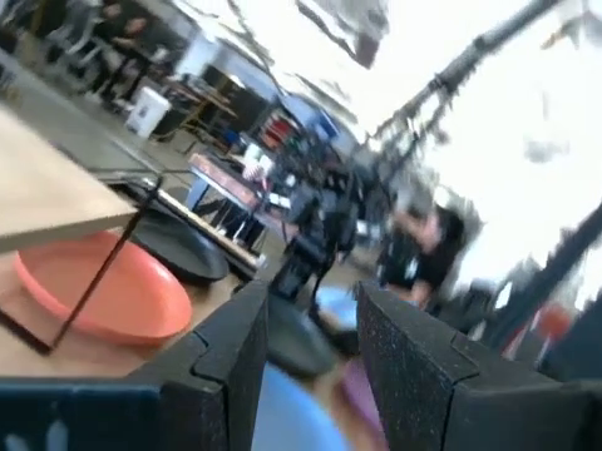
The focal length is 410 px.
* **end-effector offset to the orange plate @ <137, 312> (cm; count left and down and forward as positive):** (+17.2, +18.7, +29.6)
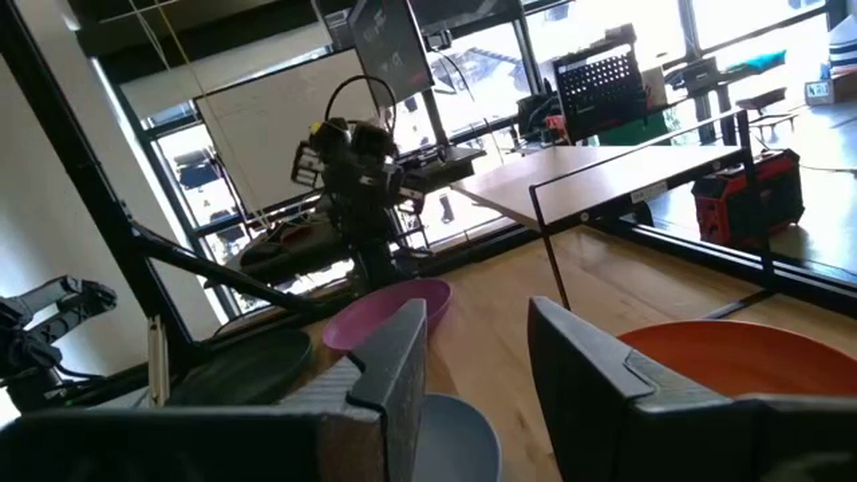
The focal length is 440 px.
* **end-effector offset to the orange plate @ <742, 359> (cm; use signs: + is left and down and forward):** (-22.4, +14.5, +18.2)
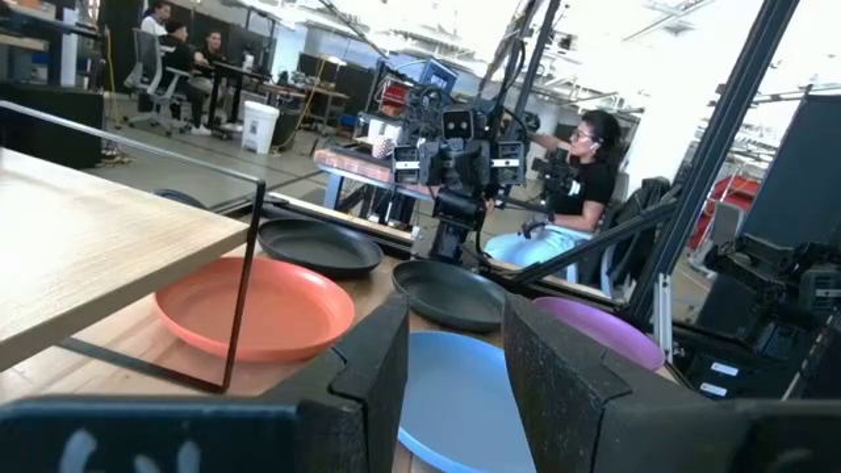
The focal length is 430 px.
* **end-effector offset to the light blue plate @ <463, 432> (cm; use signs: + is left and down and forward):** (-2.5, +23.6, +20.1)
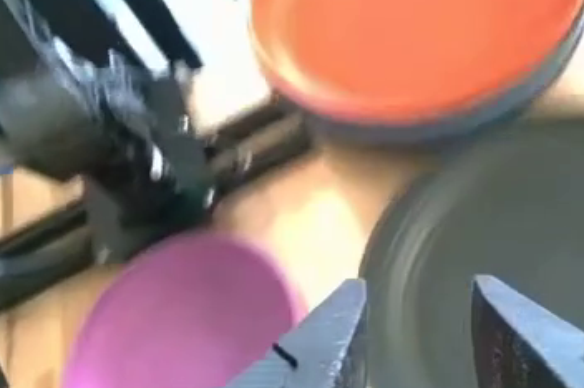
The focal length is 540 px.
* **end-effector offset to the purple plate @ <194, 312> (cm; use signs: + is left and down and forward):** (+15.9, +18.8, +30.1)
